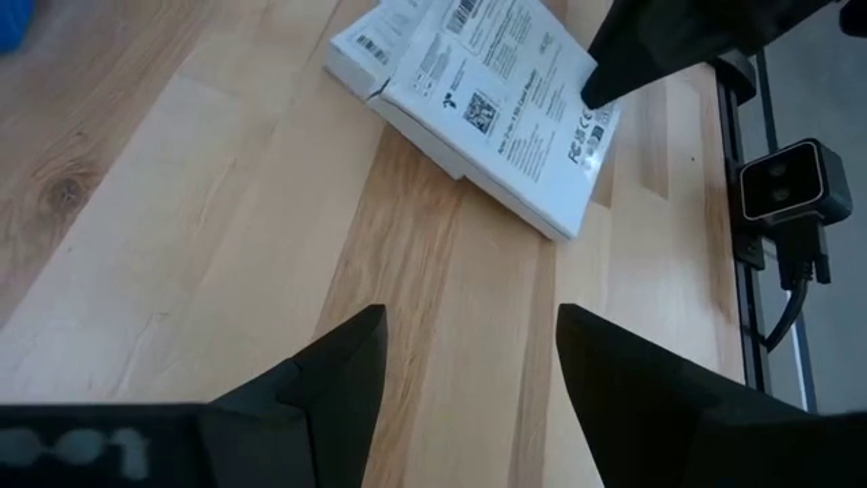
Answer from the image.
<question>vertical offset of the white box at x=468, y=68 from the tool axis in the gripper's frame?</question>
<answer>up: 6.4 centimetres</answer>
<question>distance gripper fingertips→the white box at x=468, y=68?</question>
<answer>~13.1 centimetres</answer>
